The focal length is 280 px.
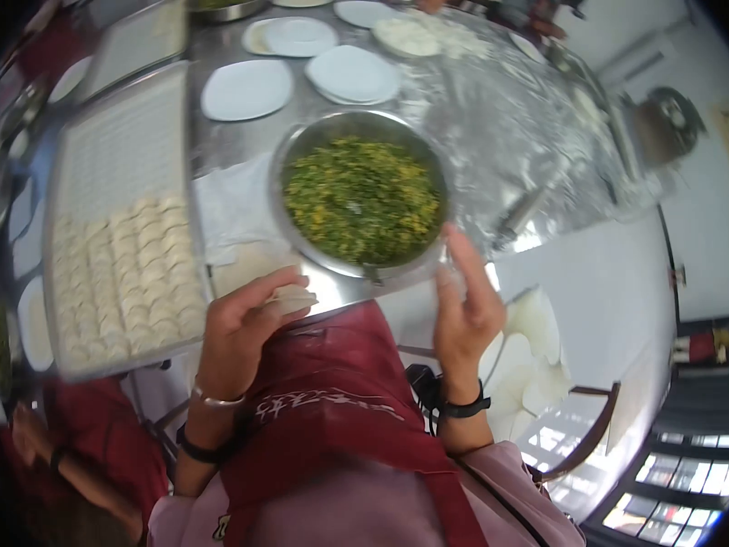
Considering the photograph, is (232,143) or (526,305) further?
(526,305)

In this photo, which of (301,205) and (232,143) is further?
(232,143)

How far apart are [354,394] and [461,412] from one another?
16.7cm

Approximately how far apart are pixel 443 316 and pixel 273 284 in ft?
0.522

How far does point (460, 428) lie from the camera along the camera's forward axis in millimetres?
294

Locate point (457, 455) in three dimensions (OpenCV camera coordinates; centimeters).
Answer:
(11.1, 21.9, 27.4)

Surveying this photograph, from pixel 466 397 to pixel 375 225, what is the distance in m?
0.281

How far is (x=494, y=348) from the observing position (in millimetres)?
627

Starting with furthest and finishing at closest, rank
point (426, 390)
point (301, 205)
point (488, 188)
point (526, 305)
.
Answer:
point (526, 305), point (488, 188), point (301, 205), point (426, 390)

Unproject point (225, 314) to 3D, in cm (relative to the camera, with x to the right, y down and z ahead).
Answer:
(-11.6, 3.4, 21.4)

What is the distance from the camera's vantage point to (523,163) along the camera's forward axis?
1.983ft

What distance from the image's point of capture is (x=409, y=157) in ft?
1.539

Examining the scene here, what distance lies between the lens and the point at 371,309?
56.1 cm

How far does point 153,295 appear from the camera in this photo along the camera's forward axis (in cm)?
35.0

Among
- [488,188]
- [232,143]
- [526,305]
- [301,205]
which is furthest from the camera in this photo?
[526,305]

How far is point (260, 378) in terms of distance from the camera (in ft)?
1.342

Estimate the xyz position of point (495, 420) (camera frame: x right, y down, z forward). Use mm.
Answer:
(332, 372, 588)

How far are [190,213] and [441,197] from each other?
409 mm

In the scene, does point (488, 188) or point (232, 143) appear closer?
point (232, 143)

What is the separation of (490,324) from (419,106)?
536 millimetres

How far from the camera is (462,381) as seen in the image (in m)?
0.257

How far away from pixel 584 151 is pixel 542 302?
651 millimetres

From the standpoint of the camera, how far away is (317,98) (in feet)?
1.556
